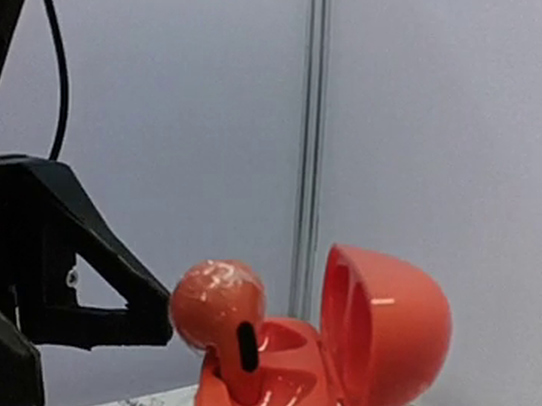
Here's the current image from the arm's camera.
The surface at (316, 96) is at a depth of 98.4 cm.
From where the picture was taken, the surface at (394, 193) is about 84.5 cm away.
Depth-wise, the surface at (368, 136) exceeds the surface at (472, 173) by 16.5 cm.
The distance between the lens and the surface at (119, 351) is 78.4 cm.
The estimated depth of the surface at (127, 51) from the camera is 75.1 cm.
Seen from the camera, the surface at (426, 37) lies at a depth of 77.4 cm.
